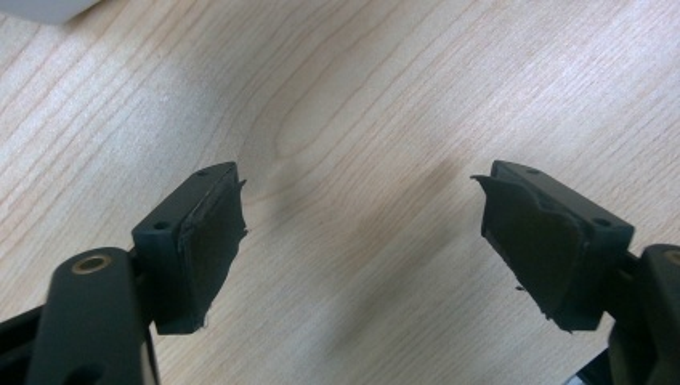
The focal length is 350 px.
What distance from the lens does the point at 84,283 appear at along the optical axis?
6.2 centimetres

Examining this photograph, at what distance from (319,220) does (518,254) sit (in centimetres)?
6.1

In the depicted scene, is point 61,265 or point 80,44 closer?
point 61,265

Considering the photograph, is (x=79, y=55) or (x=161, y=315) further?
(x=79, y=55)

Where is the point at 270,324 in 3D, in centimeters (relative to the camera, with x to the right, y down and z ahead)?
(-2.5, 4.8, 12.5)

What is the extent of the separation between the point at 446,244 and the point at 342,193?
4.0 centimetres

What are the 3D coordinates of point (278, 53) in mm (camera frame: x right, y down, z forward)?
(-19, -43, 109)

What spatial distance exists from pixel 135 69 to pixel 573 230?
0.129m

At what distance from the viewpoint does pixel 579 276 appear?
0.224ft

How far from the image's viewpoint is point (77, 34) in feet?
0.361

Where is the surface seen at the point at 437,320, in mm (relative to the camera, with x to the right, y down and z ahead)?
(35, 46, 123)

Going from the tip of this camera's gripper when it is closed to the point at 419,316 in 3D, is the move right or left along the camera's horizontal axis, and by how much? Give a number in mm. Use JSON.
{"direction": "right", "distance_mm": 18}

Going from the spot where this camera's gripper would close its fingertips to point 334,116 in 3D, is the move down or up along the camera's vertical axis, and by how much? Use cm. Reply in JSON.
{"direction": "up", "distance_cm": 3.1}

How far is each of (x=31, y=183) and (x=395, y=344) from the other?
14.0 centimetres

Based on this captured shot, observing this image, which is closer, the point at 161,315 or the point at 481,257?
the point at 161,315

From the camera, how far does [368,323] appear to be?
12.4cm

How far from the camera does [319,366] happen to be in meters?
0.128

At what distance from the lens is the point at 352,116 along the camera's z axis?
11.2 centimetres

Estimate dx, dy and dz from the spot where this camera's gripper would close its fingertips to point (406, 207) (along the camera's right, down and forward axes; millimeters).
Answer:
(12, -1, 4)

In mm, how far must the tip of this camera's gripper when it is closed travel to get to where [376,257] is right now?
18

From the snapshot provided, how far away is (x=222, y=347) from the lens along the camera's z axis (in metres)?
0.128

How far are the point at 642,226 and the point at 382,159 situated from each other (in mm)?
90

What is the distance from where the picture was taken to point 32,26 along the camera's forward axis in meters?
0.110

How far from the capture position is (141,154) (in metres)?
0.116

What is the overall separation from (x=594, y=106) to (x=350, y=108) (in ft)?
0.253
